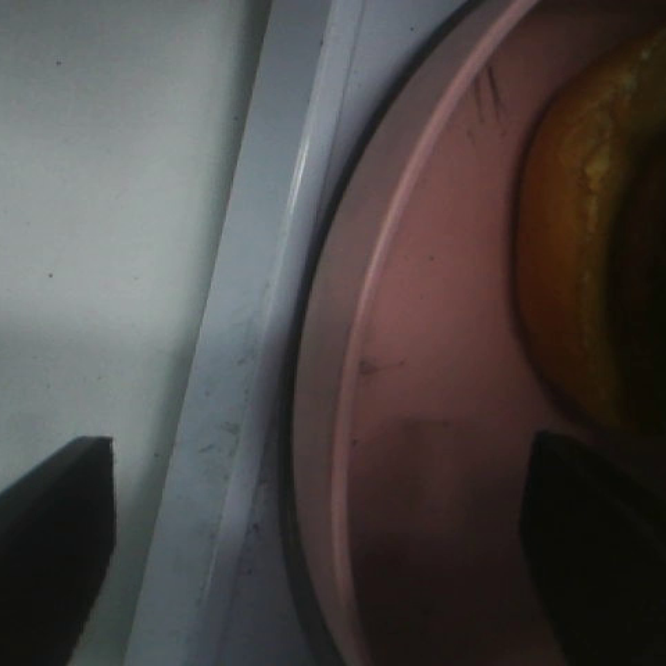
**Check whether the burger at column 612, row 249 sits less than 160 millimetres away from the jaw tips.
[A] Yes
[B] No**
[A]

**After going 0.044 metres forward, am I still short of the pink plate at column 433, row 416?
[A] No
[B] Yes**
[B]

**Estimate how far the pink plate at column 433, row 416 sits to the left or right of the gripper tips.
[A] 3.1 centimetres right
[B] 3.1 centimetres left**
[A]

